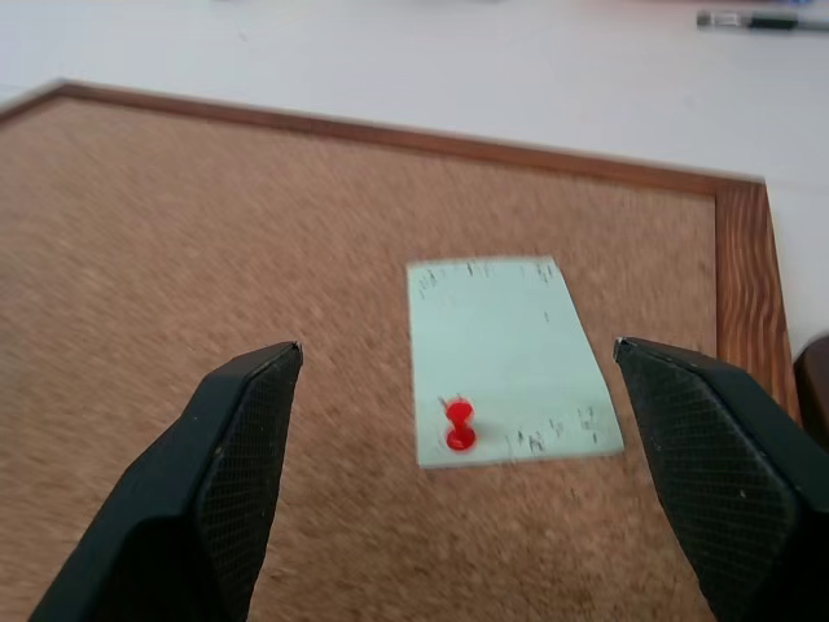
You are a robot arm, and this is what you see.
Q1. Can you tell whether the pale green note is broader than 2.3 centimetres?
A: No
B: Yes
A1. B: Yes

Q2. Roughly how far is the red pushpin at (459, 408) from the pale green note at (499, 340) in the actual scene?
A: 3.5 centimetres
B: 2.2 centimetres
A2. A: 3.5 centimetres

